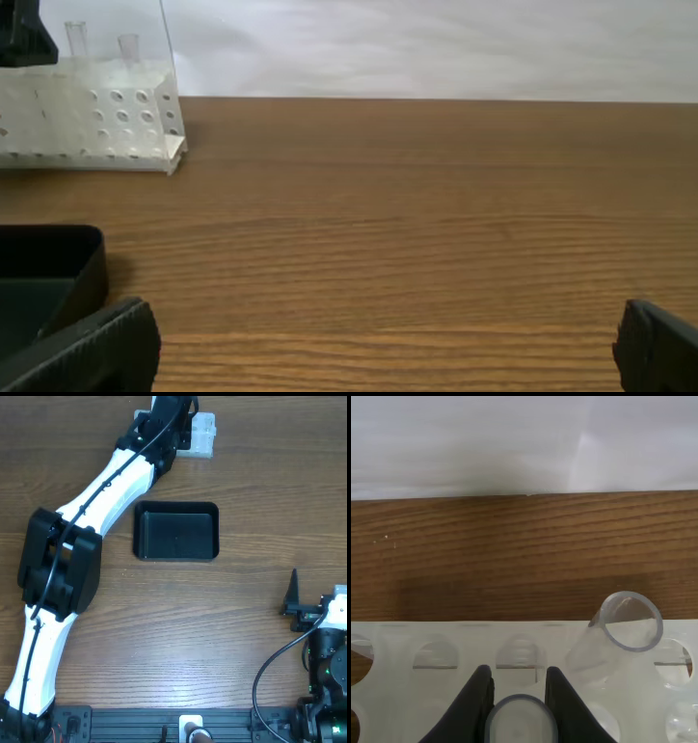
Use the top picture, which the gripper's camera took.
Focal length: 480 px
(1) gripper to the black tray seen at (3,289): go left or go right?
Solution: left
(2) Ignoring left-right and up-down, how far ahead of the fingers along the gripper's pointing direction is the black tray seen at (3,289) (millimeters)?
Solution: 139 millimeters
